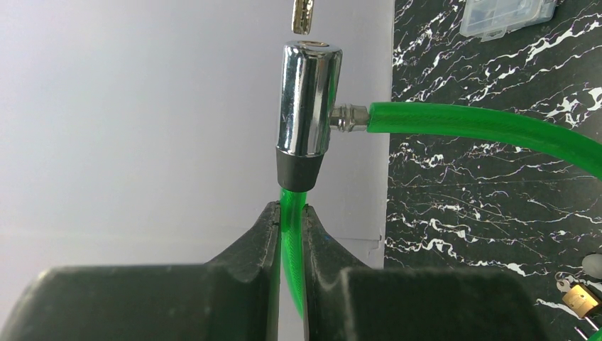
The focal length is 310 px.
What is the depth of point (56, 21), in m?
0.643
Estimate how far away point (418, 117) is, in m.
0.115
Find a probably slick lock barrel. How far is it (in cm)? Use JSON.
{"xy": [312, 57], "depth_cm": 10.0}
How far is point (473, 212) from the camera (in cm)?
52.2
